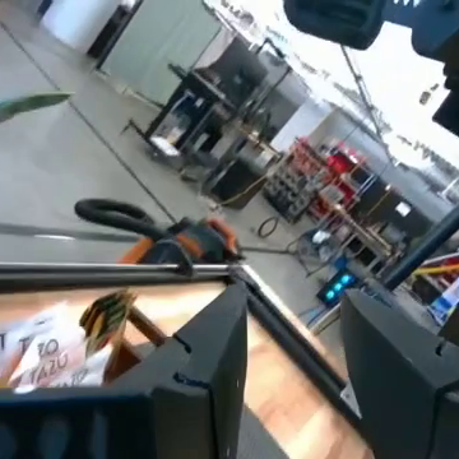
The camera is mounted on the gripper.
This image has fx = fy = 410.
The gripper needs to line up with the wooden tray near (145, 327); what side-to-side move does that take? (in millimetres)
118 millimetres to the left.
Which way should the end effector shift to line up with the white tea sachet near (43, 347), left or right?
Left.
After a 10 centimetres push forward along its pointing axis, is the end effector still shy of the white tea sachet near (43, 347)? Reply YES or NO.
YES.
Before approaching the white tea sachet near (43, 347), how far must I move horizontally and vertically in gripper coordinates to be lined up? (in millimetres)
152 millimetres to the left and 104 millimetres down.
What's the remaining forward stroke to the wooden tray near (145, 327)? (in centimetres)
23.1 centimetres.
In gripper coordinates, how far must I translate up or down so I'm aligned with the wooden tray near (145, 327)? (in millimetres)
155 millimetres down.
